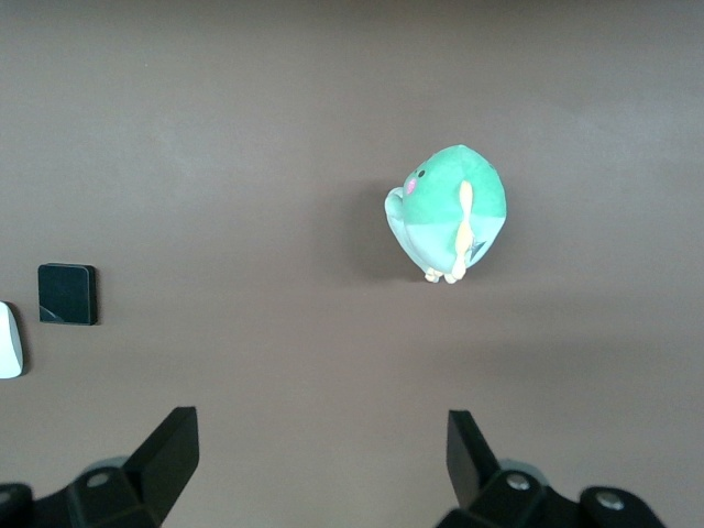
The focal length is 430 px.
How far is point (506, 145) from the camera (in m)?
0.566
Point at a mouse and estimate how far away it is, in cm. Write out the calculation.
Pixel: (7, 340)
Opposite edges: (11, 311), (11, 377)
Span in the image = 377 − 311 = 66 px
Actual span ≈ 9.6 cm
Depth = focal length × actual span ÷ span in the image = 430 × 9.6 ÷ 66 = 62.5 cm
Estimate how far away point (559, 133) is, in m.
0.563
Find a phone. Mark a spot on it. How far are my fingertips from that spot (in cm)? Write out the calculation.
Where the fingertips would meet: pixel (326, 420), depth ≈ 16.4 cm
Phone: pixel (66, 293), depth ≈ 59.1 cm
Ahead = object depth − fingertip depth = 59.1 − 16.4 = 42.7 cm
Right of the fingertips ≈ -39.3 cm
Down from the fingertips ≈ -2.1 cm
Total distance = √(ahead² + right² + down²) = √(42.7² + (-39.3)² + (-2.1)²) = 58.1 cm
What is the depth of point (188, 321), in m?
0.606
